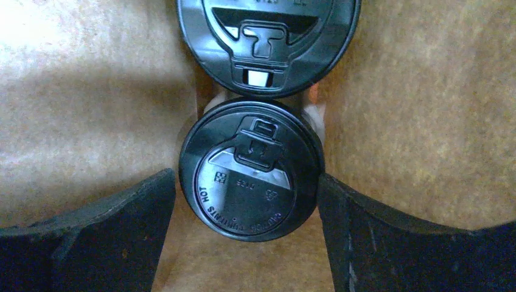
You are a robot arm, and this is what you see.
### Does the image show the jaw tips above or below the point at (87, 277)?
The jaw tips appear above the point at (87, 277) in the image.

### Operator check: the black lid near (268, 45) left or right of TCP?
The answer is right.

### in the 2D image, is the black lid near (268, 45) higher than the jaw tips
Yes.

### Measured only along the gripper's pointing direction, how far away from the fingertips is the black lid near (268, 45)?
About 3.9 cm, forward only.

